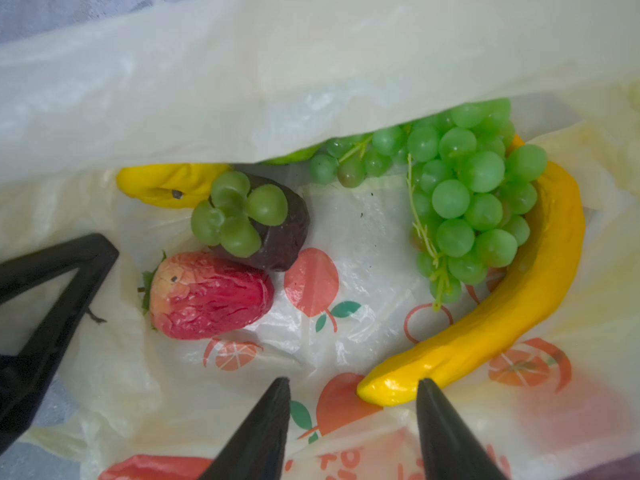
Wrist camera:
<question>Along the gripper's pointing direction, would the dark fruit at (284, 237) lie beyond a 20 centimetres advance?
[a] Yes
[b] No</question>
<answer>[b] No</answer>
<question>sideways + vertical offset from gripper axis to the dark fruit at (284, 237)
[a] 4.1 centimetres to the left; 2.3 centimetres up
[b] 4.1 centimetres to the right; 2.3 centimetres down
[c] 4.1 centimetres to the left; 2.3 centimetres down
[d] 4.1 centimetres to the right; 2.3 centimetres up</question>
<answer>[a] 4.1 centimetres to the left; 2.3 centimetres up</answer>
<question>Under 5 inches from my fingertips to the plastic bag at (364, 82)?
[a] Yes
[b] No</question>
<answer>[a] Yes</answer>
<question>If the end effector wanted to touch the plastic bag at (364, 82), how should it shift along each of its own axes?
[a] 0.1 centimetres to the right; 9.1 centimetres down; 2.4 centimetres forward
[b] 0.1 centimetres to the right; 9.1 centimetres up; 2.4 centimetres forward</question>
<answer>[b] 0.1 centimetres to the right; 9.1 centimetres up; 2.4 centimetres forward</answer>
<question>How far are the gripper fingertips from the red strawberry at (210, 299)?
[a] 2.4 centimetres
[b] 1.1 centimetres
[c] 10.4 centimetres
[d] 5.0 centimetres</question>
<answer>[c] 10.4 centimetres</answer>
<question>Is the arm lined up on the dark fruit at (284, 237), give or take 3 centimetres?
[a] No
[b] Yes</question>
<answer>[a] No</answer>
